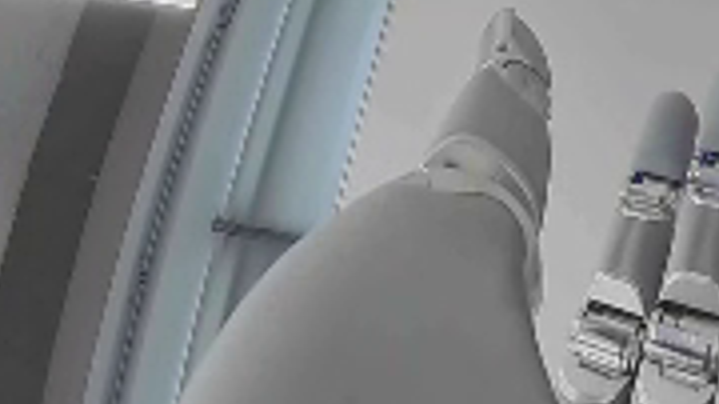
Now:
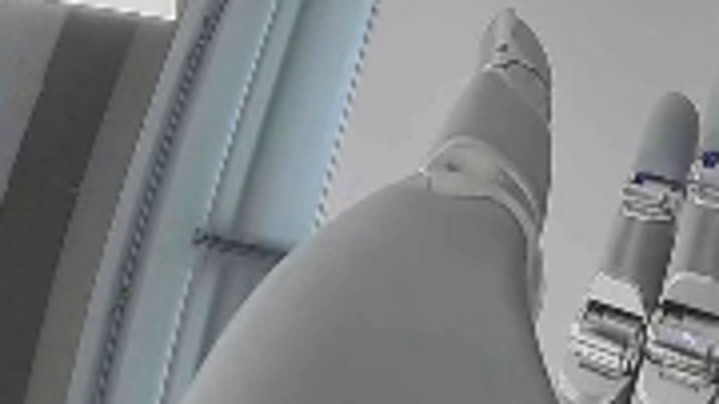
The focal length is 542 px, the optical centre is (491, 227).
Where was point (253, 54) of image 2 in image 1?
[271, 40]
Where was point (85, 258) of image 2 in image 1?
[105, 244]
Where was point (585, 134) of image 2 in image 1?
[604, 119]
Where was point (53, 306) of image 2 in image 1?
[73, 292]
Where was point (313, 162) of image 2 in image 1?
[332, 147]
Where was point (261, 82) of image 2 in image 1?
[279, 68]
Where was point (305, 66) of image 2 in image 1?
[323, 52]
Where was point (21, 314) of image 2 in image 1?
[42, 300]
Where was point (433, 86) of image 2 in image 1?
[452, 71]
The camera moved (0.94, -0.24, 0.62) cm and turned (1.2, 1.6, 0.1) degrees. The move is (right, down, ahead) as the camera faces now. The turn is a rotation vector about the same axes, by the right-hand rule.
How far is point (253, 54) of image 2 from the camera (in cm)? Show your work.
Match in image 1: (271, 40)
Lens distortion: too large to triangulate
Depth by eye ≈ 203.5 cm
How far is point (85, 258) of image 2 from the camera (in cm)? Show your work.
Match in image 1: (105, 244)
Lens distortion: too large to triangulate
Depth by eye ≈ 149.2 cm
